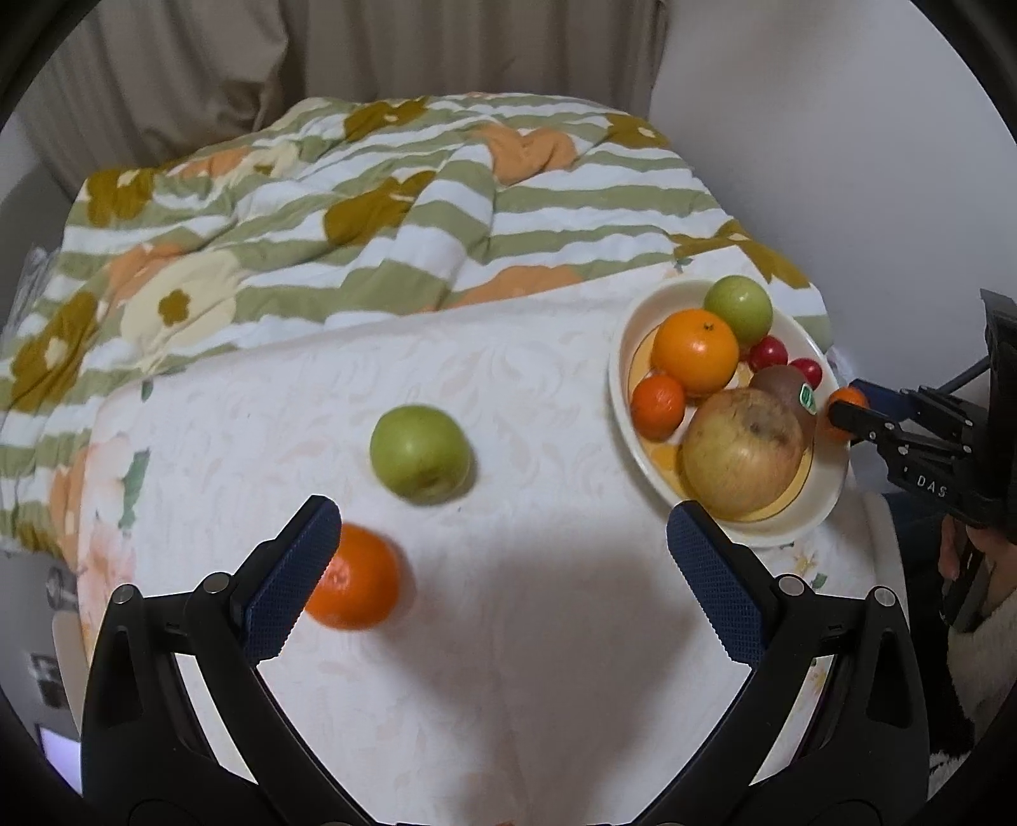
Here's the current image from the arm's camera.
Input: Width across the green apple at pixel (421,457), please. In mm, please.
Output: 53
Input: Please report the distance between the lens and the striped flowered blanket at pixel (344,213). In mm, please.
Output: 552
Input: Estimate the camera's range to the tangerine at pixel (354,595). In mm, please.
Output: 150
